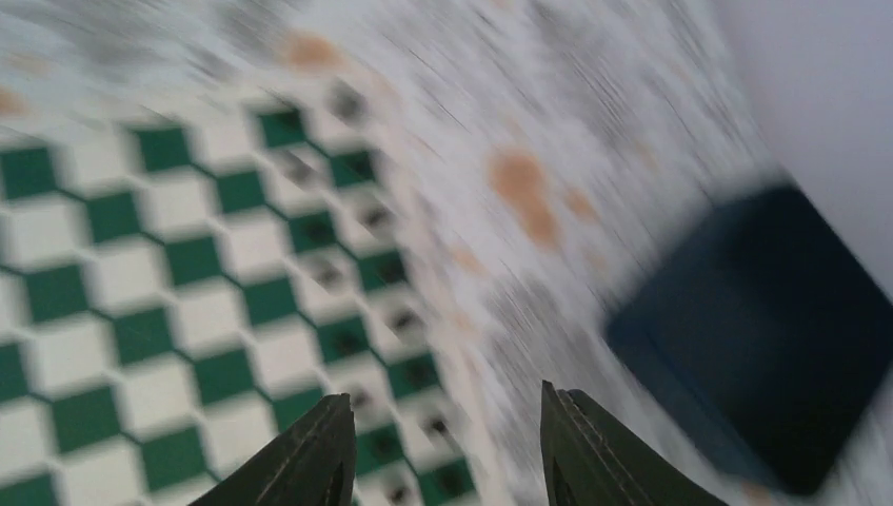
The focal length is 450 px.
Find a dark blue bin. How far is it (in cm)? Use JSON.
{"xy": [758, 327], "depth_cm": 39.6}
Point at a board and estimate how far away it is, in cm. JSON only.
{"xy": [158, 285], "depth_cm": 27.4}
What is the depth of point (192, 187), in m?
0.29
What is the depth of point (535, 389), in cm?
32.6
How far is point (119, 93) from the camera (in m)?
0.29
